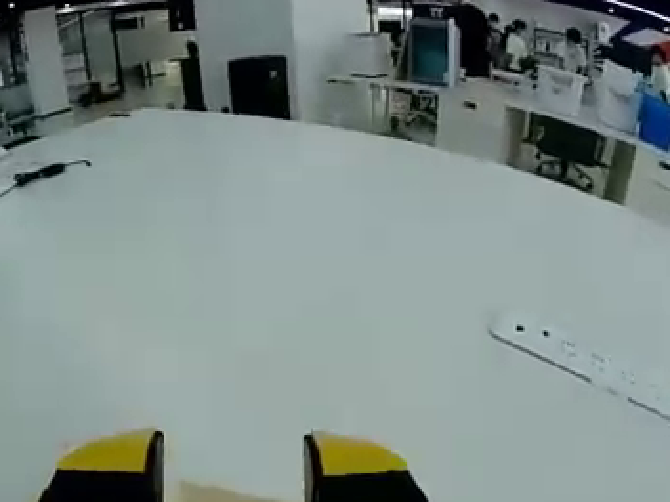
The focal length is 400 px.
Operator: depth from camera for the surface at (233,42)
Robot: 2.78 m
Operator: depth from camera for the white pillar at (268,6)
Robot: 2.47 m
Operator: depth from camera for the surface at (79,205)
Robot: 0.65 m
Operator: depth from camera for the surface at (367,60)
Robot: 2.41 m
Operator: depth from camera for the surface at (119,315)
Robot: 0.39 m
Operator: depth from camera for the surface at (464,113)
Robot: 2.12 m
Operator: is the surface at (258,275) behind the surface at (151,325) depth-wise
Robot: Yes
Operator: Next, the distance between the surface at (367,60) and the white pillar at (268,6).
Robot: 0.82 m
